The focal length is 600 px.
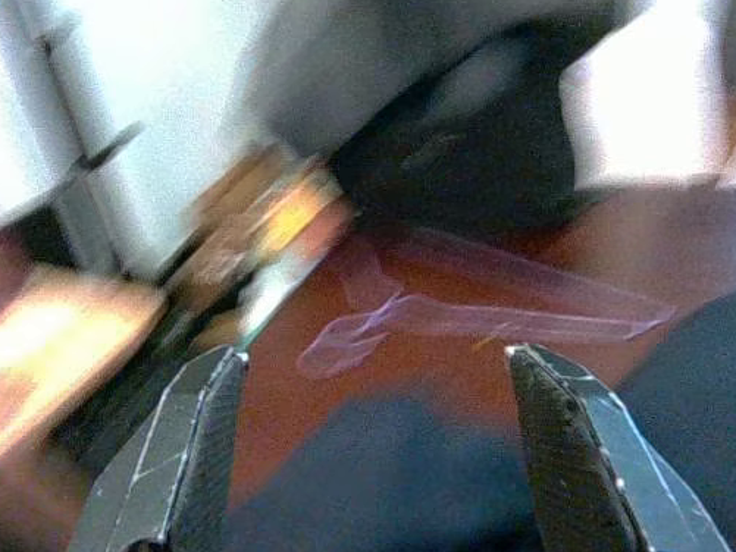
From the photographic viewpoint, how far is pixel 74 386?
440 millimetres

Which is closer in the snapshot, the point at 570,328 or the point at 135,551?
the point at 135,551

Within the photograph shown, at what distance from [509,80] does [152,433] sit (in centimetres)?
50.7

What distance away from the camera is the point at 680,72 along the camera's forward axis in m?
0.995

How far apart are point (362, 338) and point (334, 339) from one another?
0.021m

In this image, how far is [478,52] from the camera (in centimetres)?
52.0

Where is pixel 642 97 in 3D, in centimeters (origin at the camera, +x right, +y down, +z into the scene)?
(44.9, -29.3, 101.2)

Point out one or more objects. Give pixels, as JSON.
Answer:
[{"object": "purple hanger", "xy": [444, 311]}]

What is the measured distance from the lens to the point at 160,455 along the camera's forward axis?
0.074m

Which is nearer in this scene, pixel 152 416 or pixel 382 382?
pixel 152 416

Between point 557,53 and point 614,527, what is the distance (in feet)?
1.651

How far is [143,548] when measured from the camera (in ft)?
0.205

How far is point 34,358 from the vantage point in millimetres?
477

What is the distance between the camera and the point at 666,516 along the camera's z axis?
0.226 feet

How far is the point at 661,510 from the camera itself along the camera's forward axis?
0.228 ft

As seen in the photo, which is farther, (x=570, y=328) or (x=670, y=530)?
(x=570, y=328)

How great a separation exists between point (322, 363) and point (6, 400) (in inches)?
9.55

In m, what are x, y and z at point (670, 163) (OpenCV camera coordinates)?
(0.483, -0.180, 0.987)
